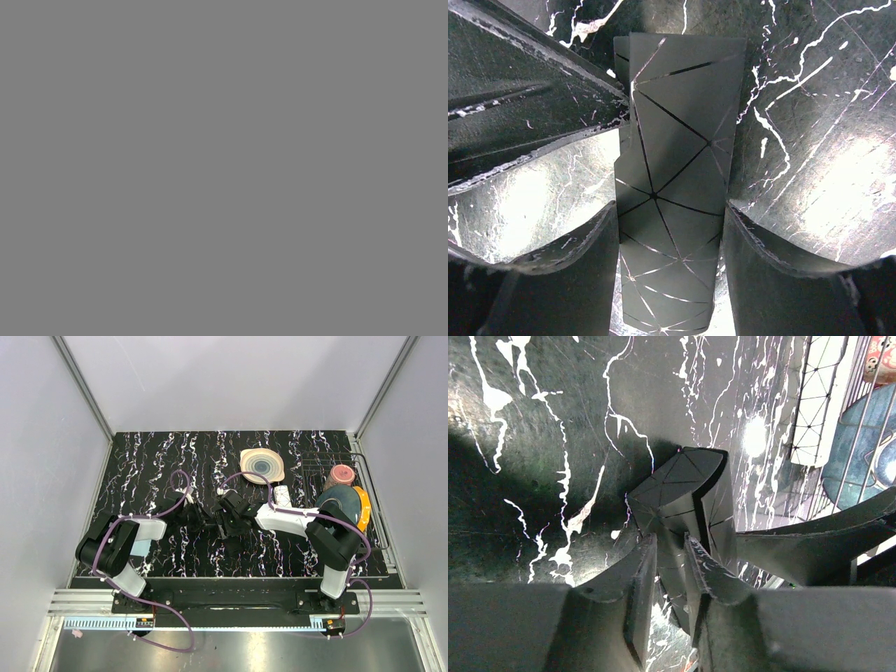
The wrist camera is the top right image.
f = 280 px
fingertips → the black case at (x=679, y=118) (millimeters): 55
